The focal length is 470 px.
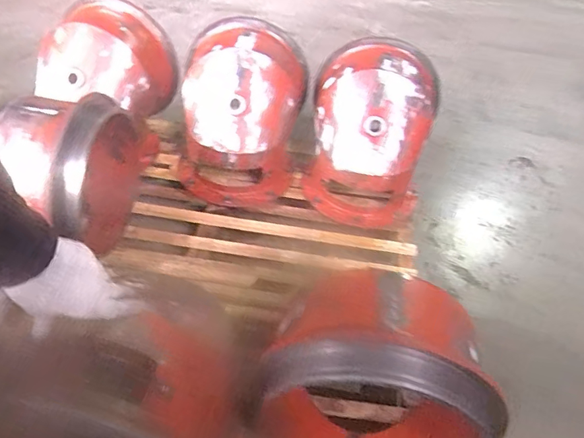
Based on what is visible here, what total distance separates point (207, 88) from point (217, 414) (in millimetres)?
783

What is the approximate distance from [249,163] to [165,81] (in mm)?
376

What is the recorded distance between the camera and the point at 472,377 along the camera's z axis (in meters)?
0.56

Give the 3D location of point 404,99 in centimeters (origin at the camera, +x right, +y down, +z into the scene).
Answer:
(27.7, -29.5, 115.1)

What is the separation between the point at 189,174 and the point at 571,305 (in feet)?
3.66

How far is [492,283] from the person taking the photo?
4.263 feet

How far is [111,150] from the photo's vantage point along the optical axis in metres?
1.15

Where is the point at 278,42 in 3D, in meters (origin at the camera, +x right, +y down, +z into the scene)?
(-0.037, -0.474, 1.257)

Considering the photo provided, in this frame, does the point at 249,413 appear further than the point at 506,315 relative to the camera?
No

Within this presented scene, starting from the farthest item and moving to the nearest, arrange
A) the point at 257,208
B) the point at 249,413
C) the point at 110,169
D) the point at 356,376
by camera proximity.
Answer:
the point at 257,208, the point at 110,169, the point at 249,413, the point at 356,376

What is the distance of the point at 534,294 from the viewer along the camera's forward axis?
1.28 m

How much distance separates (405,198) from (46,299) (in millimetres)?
1017

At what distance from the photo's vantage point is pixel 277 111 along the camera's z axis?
1.23 metres

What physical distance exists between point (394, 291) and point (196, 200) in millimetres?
775

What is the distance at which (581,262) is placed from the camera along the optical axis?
137.1 cm

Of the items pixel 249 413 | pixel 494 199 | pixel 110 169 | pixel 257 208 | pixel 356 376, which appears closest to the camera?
pixel 356 376

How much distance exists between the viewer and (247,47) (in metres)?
1.19

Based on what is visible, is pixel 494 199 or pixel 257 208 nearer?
pixel 257 208

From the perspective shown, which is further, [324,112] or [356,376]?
[324,112]

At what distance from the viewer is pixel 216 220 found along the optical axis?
3.968ft

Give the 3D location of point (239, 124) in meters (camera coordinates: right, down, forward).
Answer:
(-0.130, -0.237, 1.171)

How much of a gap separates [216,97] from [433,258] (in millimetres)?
753

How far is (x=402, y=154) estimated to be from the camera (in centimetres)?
117.7
